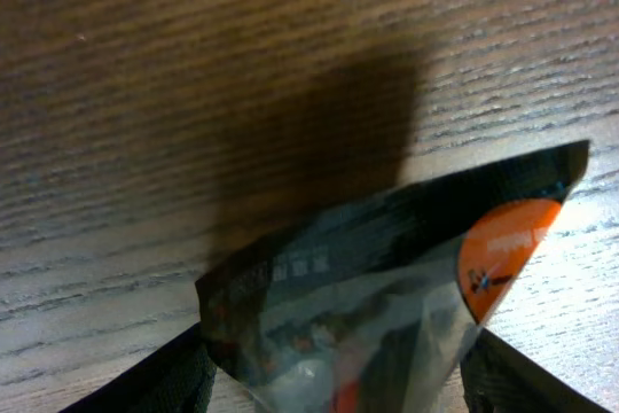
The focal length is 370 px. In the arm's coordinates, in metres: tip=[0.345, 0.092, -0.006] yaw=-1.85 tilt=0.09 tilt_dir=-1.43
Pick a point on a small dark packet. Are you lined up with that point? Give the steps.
Small dark packet: at (346, 305)
Spot straight below the gripper: (336, 342)
Gap right in the picture ~ 0.001 m
Gap up in the picture ~ 0.021 m
Picture right, in the arm's axes = (cos(yaw), sin(yaw)) = (cos(-1.85), sin(-1.85)) = (-0.276, -0.961)
Picture up, in the arm's axes = (-sin(yaw), cos(yaw)) = (0.961, -0.276)
Move = gap right * picture right + gap up * picture up = 0.001 * (-0.276, -0.961) + 0.021 * (0.961, -0.276) = (0.020, -0.007) m
Target = tip + move = (0.345, 0.092) + (0.020, -0.007) = (0.365, 0.085) m
Distance to move = sqrt(0.020**2 + (-0.007)**2) = 0.021 m
Lined up (within 0.02 m)? 0.021 >= 0.02, so no
